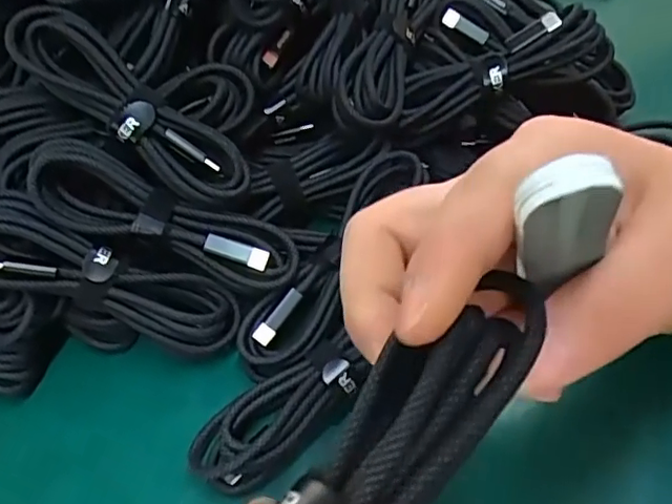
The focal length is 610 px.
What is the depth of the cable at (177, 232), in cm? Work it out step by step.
Opposite edges: (29, 160), (293, 277)
True span: about 12.1 cm
Apparent span = sqrt((293 - 29)^2 + (277 - 160)^2) = 289 px
Depth = focal length * true span / apparent span = 610 * 12.1 / 289 = 25.5 cm
